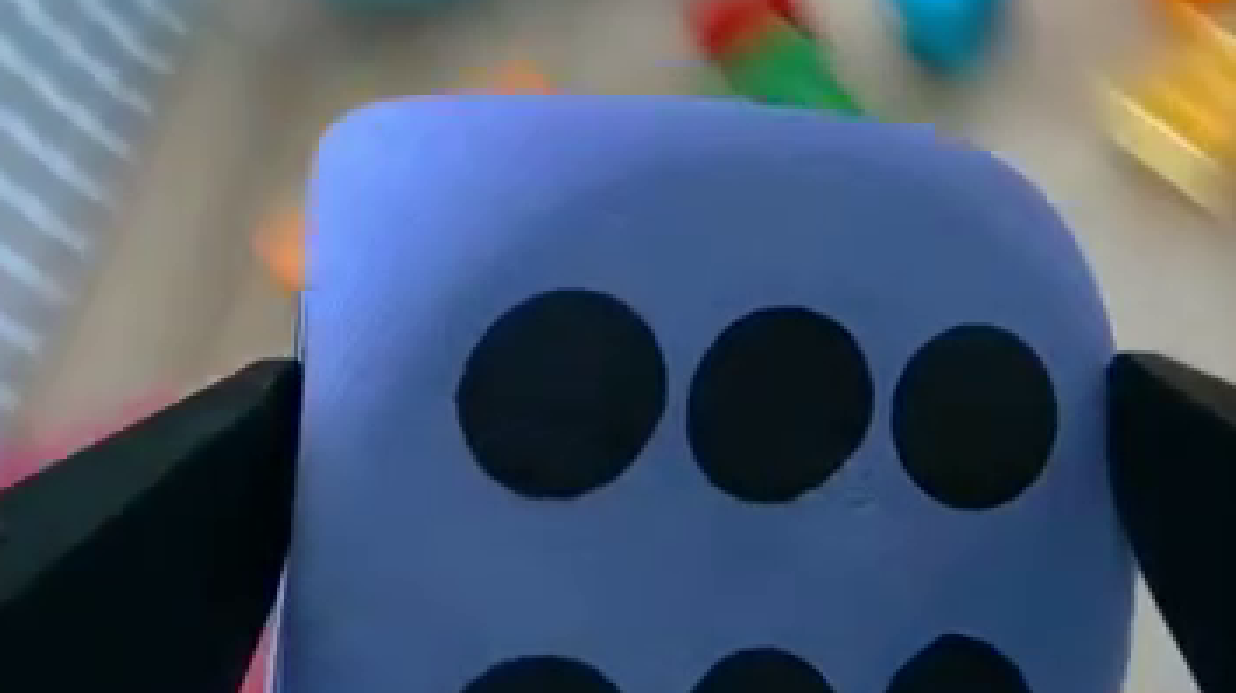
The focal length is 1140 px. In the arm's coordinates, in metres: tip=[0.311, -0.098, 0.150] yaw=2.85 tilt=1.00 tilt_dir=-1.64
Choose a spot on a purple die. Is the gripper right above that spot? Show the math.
Purple die: at (702, 435)
Going straight down, the gripper lands at: (713, 402)
Offset right in the image ≈ 0.000 m
Offset up in the image ≈ -0.006 m
Image right, in the arm's axes = (cos(yaw), sin(yaw)) = (cos(2.85), sin(2.85)) = (-0.958, 0.287)
Image up, in the arm's axes = (-sin(yaw), cos(yaw)) = (-0.287, -0.958)
Move = offset right · image right + offset up · image up = 0.000 · (-0.958, 0.287) + (-0.006) · (-0.287, -0.958) = (0.002, 0.006) m
New position = tip + move = (0.311, -0.098) + (0.002, 0.006) = (0.313, -0.092) m
Distance to move = √(0.002² + 0.006²) = 0.006 m
Lined up (within 0.02 m)? 0.006 < 0.02, so yes
